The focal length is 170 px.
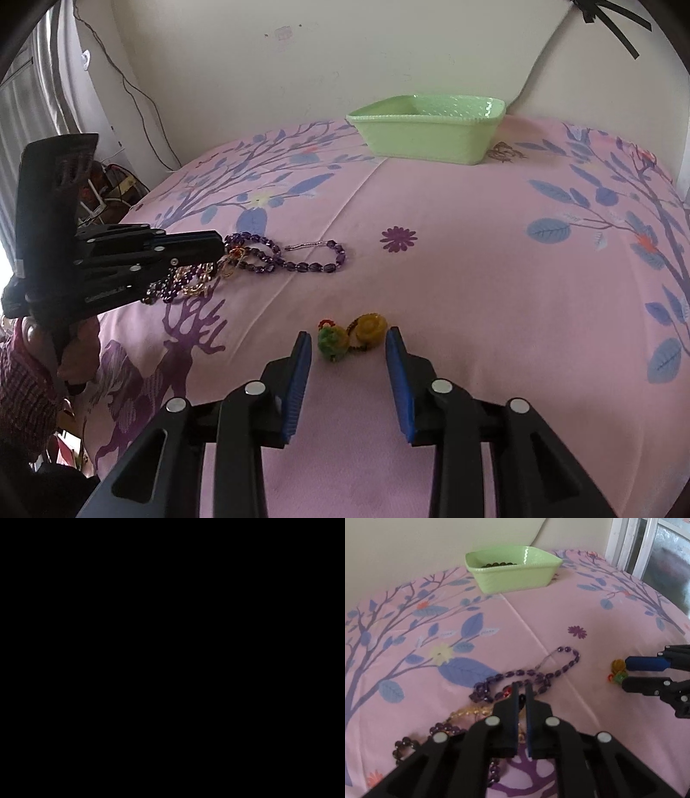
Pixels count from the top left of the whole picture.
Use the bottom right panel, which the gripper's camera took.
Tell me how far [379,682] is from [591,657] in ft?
0.85

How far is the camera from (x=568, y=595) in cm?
27.6

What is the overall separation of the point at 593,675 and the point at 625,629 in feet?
0.40

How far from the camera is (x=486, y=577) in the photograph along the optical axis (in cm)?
23.9

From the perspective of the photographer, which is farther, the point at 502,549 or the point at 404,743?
the point at 502,549

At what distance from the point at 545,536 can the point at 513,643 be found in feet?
1.28

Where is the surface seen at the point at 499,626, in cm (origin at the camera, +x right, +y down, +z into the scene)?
(-2.4, -4.2, 21.5)

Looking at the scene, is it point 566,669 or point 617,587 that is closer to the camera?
point 566,669

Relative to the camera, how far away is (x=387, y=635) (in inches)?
7.97

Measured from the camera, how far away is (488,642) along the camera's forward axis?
0.20 m

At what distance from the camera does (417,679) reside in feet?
0.52

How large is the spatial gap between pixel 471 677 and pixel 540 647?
8.5cm

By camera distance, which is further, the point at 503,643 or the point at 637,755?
the point at 503,643

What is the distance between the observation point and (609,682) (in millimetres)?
163

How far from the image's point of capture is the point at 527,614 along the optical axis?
23.2 cm

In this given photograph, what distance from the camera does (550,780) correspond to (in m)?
0.10

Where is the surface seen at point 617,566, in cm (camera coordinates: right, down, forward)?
(43.0, -39.1, 54.6)
